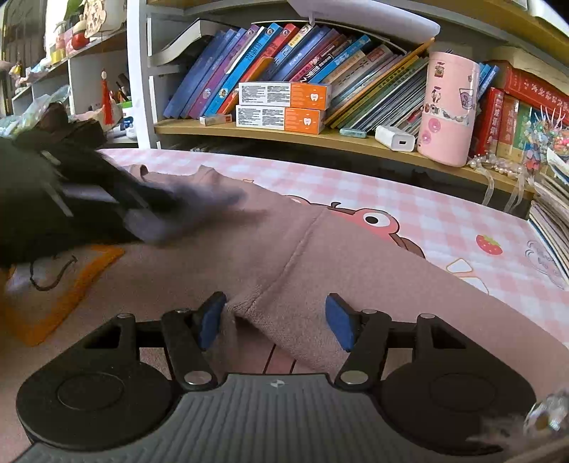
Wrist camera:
(1) The spot at (227, 267) or the spot at (117, 380), farther from camera?
A. the spot at (227, 267) B. the spot at (117, 380)
Solution: A
(2) What's the distance to the spot at (443, 297) from the camera position?
A. 0.355 m B. 0.228 m C. 0.094 m D. 0.147 m
Solution: D
(3) Am I right that the spot at (441, 150) is closer to the camera than the spot at (259, 435), or not?
A. No B. Yes
Solution: A
(4) Give an estimate of the distance between the spot at (324, 249) and the spot at (259, 435).
A. 0.383 m B. 0.155 m C. 0.243 m D. 0.603 m
Solution: B
(5) Is the spot at (324, 249) at less than 0.14 m from the camera?
A. Yes B. No
Solution: B
(6) Tell me the distance between the spot at (117, 380) and the spot at (441, 150).
A. 0.221 m B. 0.408 m C. 0.754 m
Solution: B
(7) Estimate the distance between the camera and the spot at (340, 246).
A. 0.383 m B. 0.190 m
Solution: B
(8) how far is it the spot at (340, 246) to the spot at (227, 267)
A. 0.149 m B. 0.082 m C. 0.270 m D. 0.492 m
Solution: B
